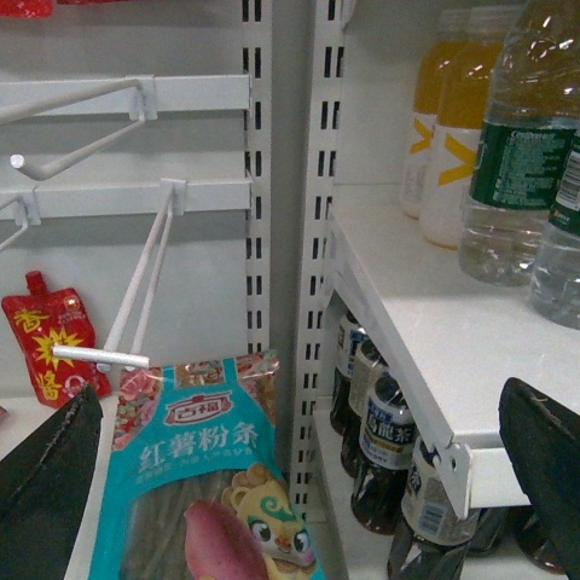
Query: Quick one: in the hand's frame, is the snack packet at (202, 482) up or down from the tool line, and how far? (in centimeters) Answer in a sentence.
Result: The gripper's vertical error to the snack packet at (202, 482), expressed in its own frame, is 30.0 centimeters down.
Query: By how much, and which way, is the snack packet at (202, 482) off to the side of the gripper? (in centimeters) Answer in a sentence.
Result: The sideways correction needed to align the end effector with the snack packet at (202, 482) is 5.7 centimeters left.
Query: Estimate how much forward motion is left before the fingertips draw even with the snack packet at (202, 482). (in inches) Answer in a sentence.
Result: Depth-wise, along the approach, the snack packet at (202, 482) lies in front of the fingers by 8.8 inches.
